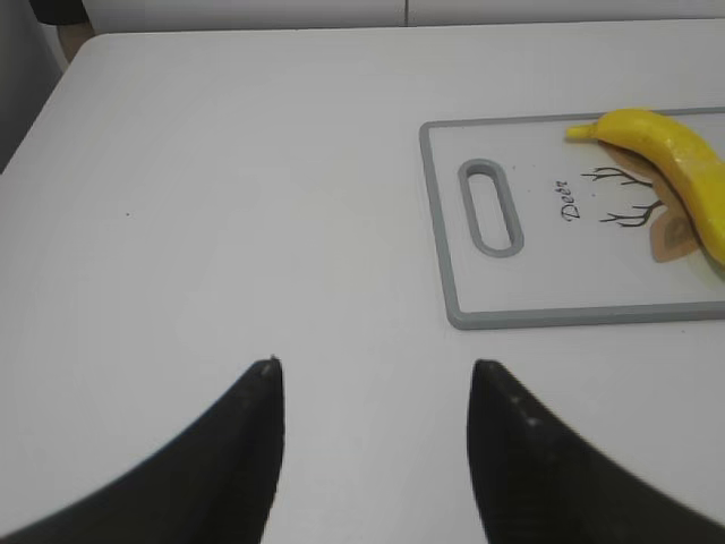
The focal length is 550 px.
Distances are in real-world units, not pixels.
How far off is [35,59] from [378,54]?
0.416 m

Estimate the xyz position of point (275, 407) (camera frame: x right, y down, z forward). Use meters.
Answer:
(-0.018, 0.030, 0.109)

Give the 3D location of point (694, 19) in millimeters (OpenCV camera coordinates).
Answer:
(382, -274, 650)

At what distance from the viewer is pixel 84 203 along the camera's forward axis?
487 millimetres

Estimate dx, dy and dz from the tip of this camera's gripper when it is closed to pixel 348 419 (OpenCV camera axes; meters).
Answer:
(-0.013, 0.072, 0.234)

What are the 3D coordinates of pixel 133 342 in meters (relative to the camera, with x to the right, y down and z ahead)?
(-0.164, 0.061, 0.394)

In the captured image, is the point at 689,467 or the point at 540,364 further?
the point at 540,364

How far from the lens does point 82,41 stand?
0.703 metres

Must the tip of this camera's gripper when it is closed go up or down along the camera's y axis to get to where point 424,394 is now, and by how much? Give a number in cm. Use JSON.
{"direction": "down", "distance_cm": 5.8}

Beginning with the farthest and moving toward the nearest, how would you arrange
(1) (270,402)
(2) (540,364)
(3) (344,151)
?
(3) (344,151) → (2) (540,364) → (1) (270,402)

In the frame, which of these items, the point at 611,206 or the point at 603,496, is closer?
the point at 603,496

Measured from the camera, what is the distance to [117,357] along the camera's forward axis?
0.387 metres

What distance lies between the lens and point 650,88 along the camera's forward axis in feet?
1.837

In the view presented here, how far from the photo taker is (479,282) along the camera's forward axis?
1.350 ft

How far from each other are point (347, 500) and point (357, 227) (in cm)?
21.4

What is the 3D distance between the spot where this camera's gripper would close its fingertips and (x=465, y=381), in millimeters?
261

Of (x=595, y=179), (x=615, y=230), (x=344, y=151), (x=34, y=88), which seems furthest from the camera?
(x=34, y=88)

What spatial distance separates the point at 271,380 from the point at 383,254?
33.6 centimetres

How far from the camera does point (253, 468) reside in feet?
0.309

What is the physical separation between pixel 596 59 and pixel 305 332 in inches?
17.34

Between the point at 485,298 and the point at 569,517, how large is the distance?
34.1 cm

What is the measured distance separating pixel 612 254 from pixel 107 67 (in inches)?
21.94

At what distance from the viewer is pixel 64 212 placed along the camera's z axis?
0.480 m

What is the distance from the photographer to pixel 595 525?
0.210ft

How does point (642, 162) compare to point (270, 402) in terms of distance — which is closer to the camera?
point (270, 402)

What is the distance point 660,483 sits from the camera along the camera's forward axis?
324 mm

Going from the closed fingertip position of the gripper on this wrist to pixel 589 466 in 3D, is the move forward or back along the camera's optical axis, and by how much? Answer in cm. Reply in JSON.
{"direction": "back", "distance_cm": 4.1}
